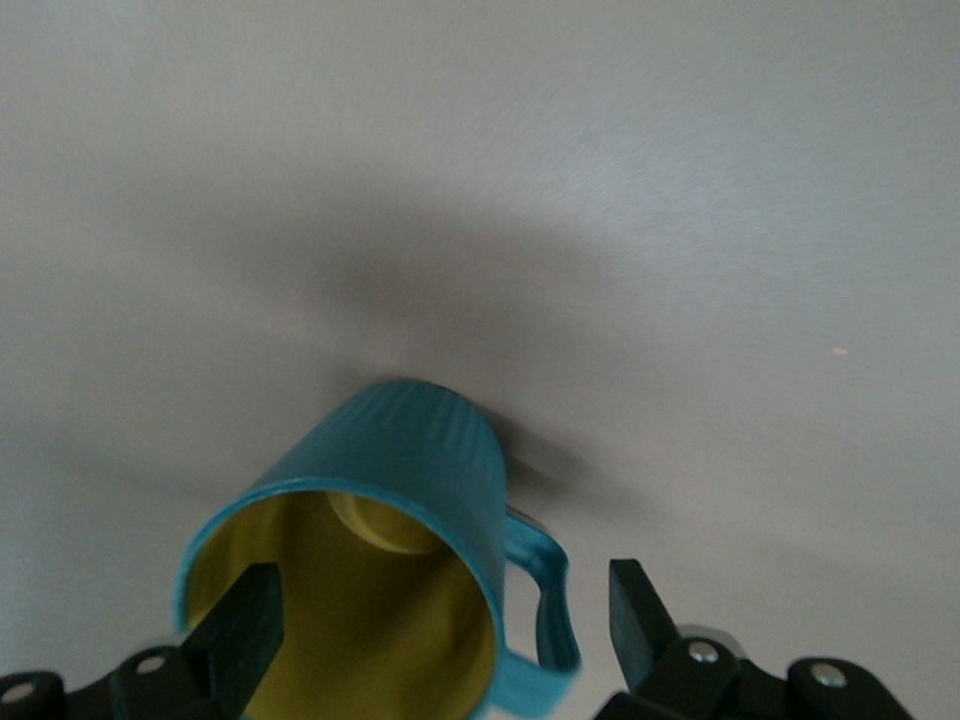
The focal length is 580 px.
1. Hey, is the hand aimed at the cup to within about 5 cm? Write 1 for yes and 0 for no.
1
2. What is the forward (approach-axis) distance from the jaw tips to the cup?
5.8 cm more.
